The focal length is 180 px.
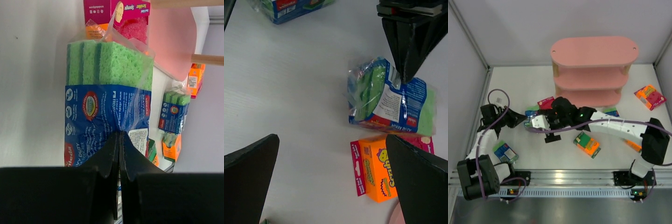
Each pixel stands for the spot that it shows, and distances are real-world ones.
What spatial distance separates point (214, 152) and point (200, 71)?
1.295 feet

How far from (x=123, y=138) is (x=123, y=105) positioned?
0.111 feet

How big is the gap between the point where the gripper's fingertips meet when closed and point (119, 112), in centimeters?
2.0

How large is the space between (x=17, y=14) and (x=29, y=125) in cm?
10.9

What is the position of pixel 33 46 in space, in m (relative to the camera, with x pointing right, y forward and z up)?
(-0.079, 0.185, 0.066)

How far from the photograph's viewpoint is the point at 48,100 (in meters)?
0.216

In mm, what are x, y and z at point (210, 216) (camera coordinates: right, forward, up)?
(16, 28, -17)

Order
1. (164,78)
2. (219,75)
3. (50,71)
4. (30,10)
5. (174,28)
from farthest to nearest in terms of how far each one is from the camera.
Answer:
1. (219,75)
2. (164,78)
3. (174,28)
4. (50,71)
5. (30,10)

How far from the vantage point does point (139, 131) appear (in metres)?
0.174

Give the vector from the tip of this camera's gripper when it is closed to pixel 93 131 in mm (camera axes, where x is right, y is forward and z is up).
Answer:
(-21, 0, 3)

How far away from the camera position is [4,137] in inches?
7.26

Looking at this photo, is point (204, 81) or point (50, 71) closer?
point (50, 71)

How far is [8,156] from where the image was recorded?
7.60 inches

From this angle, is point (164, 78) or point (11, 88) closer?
point (11, 88)

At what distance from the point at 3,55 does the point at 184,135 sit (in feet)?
2.894

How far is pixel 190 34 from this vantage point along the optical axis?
525mm

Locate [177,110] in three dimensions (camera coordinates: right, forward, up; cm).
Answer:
(19.0, 52.4, 0.3)

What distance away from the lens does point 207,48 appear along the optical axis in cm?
85.1

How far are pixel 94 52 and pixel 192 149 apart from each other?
86.8 cm

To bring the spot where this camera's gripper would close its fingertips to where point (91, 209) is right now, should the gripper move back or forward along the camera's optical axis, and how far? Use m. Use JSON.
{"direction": "back", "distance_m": 0.114}

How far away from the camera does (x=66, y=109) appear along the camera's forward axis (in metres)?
0.166

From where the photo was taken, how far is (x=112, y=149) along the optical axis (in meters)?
0.101

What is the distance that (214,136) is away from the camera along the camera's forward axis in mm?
828

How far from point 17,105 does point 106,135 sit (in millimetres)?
104

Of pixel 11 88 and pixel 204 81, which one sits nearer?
pixel 11 88

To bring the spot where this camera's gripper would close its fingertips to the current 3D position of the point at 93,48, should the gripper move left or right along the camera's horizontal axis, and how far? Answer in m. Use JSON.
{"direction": "left", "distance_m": 0.021}

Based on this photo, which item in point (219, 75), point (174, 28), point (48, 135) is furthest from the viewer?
point (219, 75)
